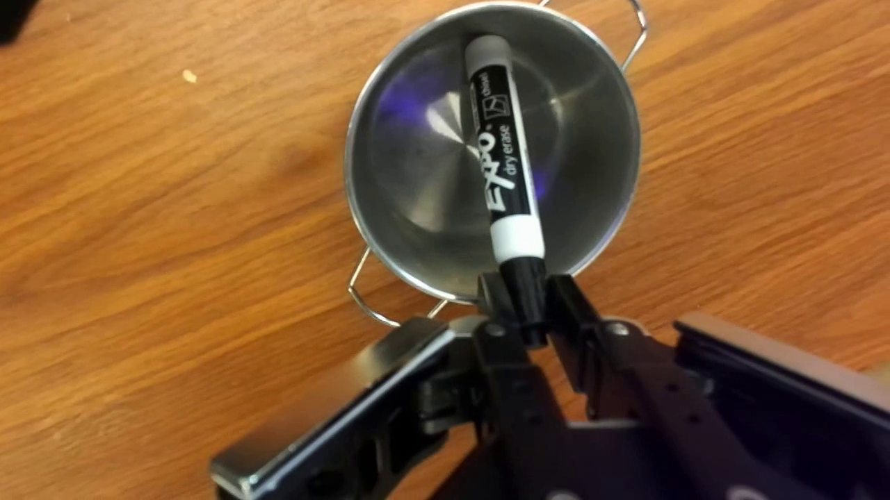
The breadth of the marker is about 1.6 cm.
